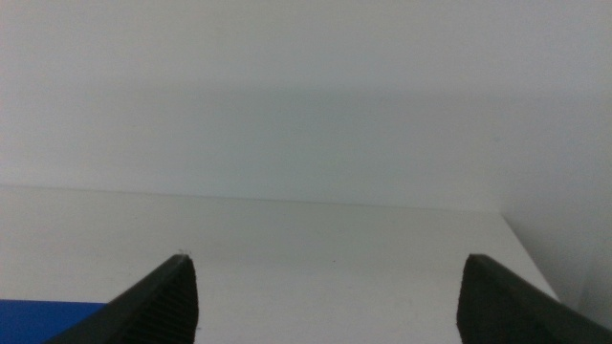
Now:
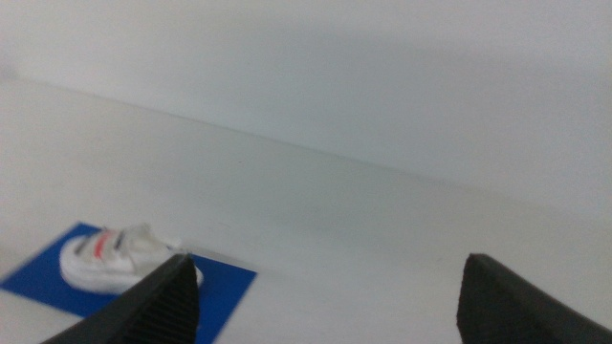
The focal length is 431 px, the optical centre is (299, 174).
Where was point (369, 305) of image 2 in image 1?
[270, 310]
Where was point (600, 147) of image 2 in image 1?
[441, 147]
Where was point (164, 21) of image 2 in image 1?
[43, 99]
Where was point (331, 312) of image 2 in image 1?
[234, 323]
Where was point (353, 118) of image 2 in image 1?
[239, 160]
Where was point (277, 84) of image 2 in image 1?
[164, 141]
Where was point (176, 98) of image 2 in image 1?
[64, 172]
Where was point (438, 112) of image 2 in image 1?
[310, 141]
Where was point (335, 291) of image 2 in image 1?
[237, 306]
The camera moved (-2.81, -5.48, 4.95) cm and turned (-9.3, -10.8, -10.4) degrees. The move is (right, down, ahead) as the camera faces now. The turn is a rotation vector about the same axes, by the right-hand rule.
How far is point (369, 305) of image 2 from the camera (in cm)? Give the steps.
Match in image 1: (270, 310)
Lens distortion: small
Without the rotation = (270, 310) rotated by (9.3, 10.8, 10.4) degrees = (334, 237)
Shift in y = 237 - 305 = -68 px
Pixels from centre = 237 - 174 = 63 px
Depth = (focal length · move down - pixels from centre · move ahead) / shift = (431 · (-5.48) - 63 · 4.95) / (-68) = (-2361.88 - 311.85) / (-68) = -2673.73 / (-68) = 39.3 cm
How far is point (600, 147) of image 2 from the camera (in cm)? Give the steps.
Match in image 1: (441, 147)
Lens distortion: small
Without the rotation = (441, 147) rotated by (9.3, 10.8, 10.4) degrees = (552, 107)
Shift in x = 552 - 600 = -48 px
Pixels from centre = 552 - 299 = 253 px
Depth = (focal length · move right - pixels from centre · move ahead) / shift = (431 · (-2.81) - 253 · 4.95) / (-48) = (-1211.11 - 1252.35) / (-48) = -2463.46 / (-48) = 51.3 cm
